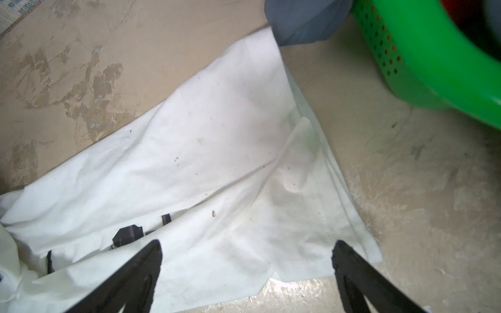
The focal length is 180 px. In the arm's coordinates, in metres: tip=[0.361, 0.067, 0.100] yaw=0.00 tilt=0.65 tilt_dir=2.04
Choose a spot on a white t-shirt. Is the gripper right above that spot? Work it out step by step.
White t-shirt: at (206, 151)
Going straight down, the gripper lands at: (271, 221)
Offset right in the image ~ -0.068 m
Offset up in the image ~ 0.063 m
Image right, in the arm's axes = (cos(yaw), sin(yaw)) = (cos(0.00), sin(0.00)) = (1.000, 0.000)
Image up, in the arm's axes = (-sin(yaw), cos(yaw)) = (0.000, 1.000)
Move = offset right * image right + offset up * image up = -0.068 * (1.000, 0.000) + 0.063 * (0.000, 1.000) = (-0.068, 0.063) m
Target = tip + move = (0.361, 0.067) + (-0.068, 0.063) = (0.293, 0.130) m
Length of the move = sqrt((-0.068)**2 + 0.063**2) = 0.093 m
Lined up (within 0.02 m)? 0.093 >= 0.02, so no
